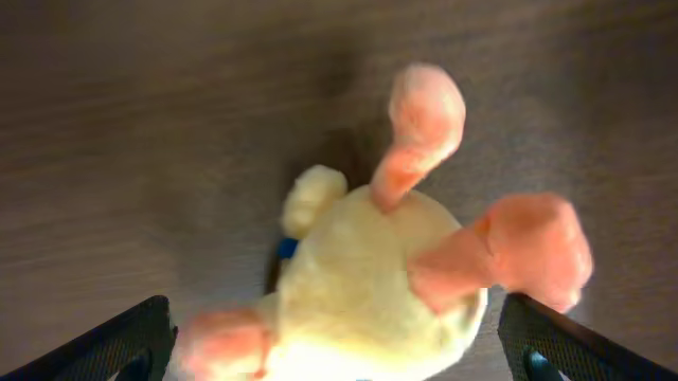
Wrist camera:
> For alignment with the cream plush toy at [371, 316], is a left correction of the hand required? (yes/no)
no
